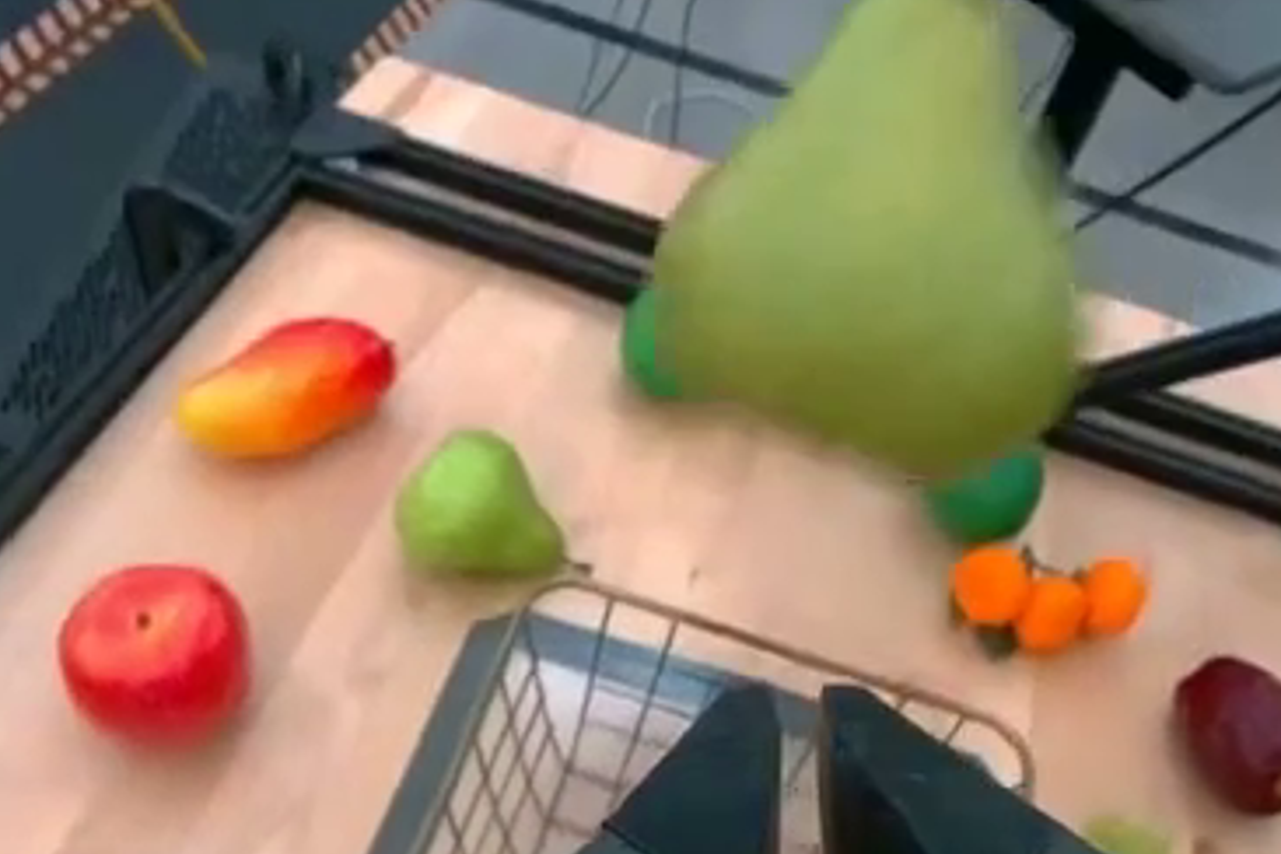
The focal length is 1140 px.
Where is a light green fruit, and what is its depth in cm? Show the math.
Position in the image: (866, 253)
Edge pixels: (771, 119), (1074, 379)
Apparent size = sqrt((1074 - 771)^2 + (379 - 119)^2) = 399 px
True size ≈ 6.5 cm
Depth = focal length * true size / apparent size = 1140 * 6.5 / 399 = 18.6 cm
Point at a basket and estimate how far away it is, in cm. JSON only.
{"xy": [586, 677], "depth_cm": 58.7}
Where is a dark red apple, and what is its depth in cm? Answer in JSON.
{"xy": [1261, 747], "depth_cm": 57.5}
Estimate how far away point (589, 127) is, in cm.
86.2
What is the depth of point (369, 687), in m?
0.56
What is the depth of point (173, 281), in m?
0.67
